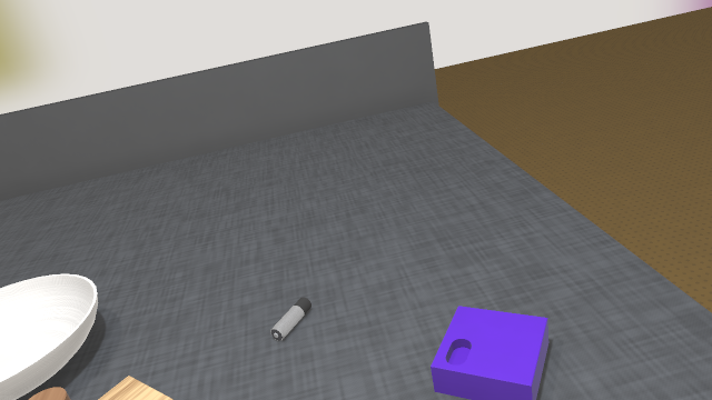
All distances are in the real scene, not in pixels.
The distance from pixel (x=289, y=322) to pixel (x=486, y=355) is 0.191 metres.
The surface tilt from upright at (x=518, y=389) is 1°.
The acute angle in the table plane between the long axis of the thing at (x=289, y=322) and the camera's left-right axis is 61°.
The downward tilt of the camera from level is 25°.
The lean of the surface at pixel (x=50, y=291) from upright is 30°.
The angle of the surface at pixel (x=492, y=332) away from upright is 90°.
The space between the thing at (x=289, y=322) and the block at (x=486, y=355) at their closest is 0.150 metres.
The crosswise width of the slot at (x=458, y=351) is 0.016 metres.
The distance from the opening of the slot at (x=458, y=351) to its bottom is 0.009 metres.
